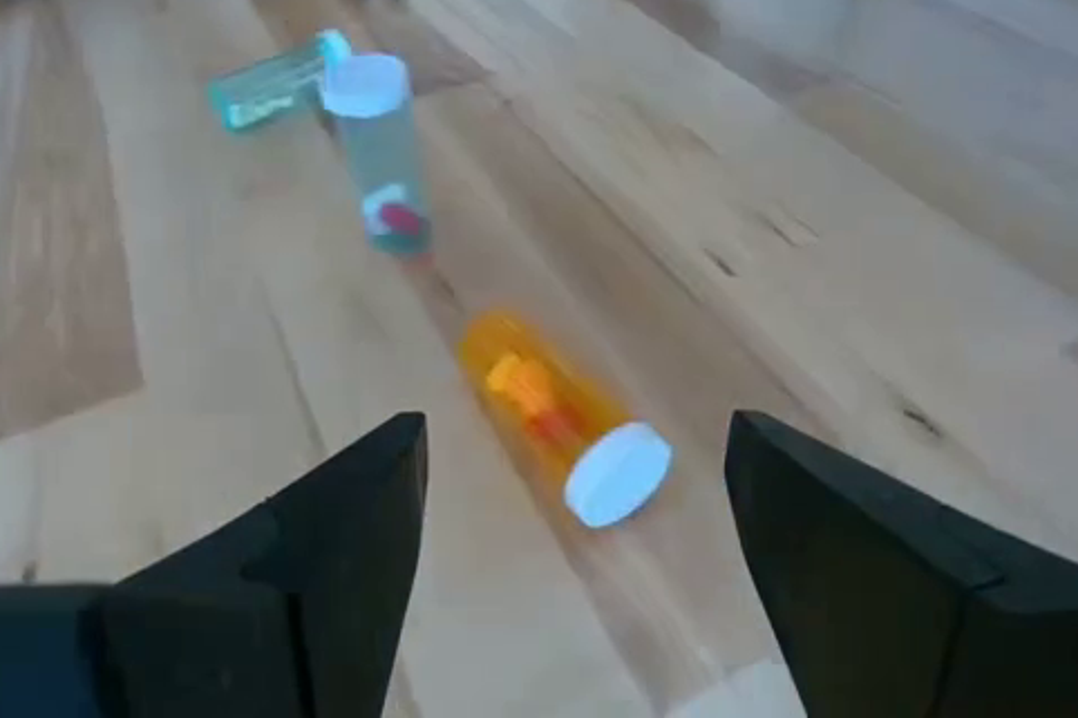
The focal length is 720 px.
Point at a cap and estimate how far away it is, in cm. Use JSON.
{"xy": [620, 470], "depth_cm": 16.6}
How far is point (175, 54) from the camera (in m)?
0.376
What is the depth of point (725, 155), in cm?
28.3
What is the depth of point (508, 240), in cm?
25.6
